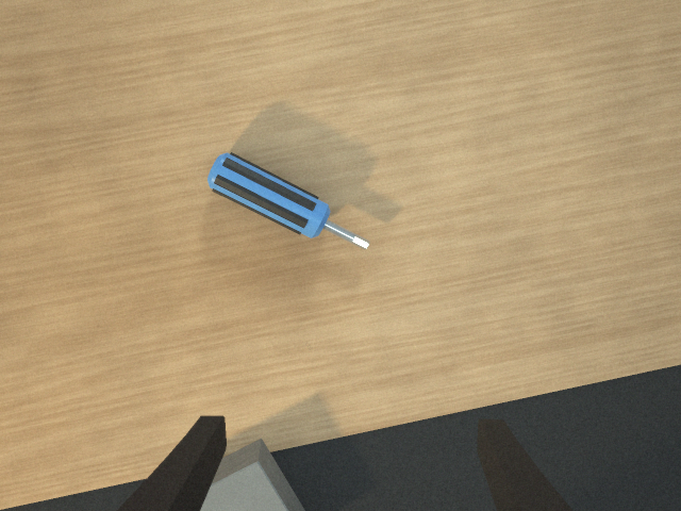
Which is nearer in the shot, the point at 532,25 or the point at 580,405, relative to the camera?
the point at 532,25

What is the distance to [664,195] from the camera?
1.087 feet

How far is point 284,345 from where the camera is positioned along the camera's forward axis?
33.0 centimetres

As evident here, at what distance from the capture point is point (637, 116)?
321mm

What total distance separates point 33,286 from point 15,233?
3.4cm

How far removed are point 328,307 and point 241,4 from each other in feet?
0.621

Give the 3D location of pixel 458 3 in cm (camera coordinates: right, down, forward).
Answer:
(7.0, -15.0, 30.0)

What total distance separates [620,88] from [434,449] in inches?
10.55

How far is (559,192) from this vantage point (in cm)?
32.6

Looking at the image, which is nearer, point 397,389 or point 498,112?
point 498,112

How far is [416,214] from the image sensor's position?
1.054ft

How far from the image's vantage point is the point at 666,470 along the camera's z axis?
0.371 meters

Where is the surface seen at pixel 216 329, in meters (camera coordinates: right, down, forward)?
(-0.080, 0.048, 0.325)

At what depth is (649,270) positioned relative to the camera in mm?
340

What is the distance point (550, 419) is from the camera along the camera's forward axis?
14.04 inches

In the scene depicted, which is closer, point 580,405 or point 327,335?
point 327,335

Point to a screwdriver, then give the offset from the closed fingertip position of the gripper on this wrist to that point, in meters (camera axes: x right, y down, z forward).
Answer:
[275, 198], offset (-0.040, -0.082, 0.148)

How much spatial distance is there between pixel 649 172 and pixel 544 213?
7.4 cm
